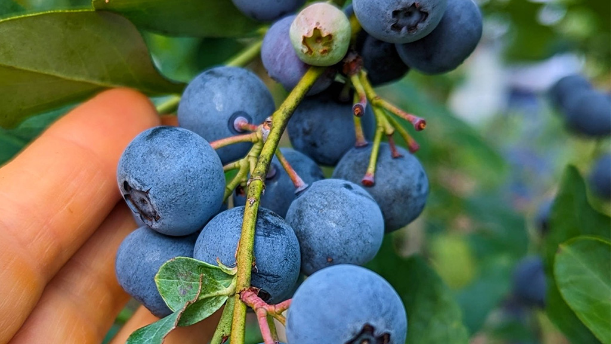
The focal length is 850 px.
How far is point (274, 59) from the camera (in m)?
0.137
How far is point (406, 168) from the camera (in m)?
0.139
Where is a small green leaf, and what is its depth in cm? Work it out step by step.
Location: (192, 282)
Endpoints: (155, 281), (231, 283)
Span in pixels = sqrt((231 - 155)^2 + (283 - 281)^2) = 76 px
True span: about 1.0 cm
Distance from the camera = focal length * true span / span in pixels = 850 * 1.0 / 76 = 11.2 cm
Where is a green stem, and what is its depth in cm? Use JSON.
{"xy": [373, 159], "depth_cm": 13.6}
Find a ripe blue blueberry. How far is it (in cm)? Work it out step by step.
Location: (172, 179)
Endpoints: (135, 138), (207, 221)
Span in pixels = sqrt((207 - 135)^2 + (221 - 138)^2) = 110 px
True span: about 1.6 cm
Distance from the camera = focal length * true span / span in pixels = 850 * 1.6 / 110 = 12.4 cm
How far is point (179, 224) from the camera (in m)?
0.124
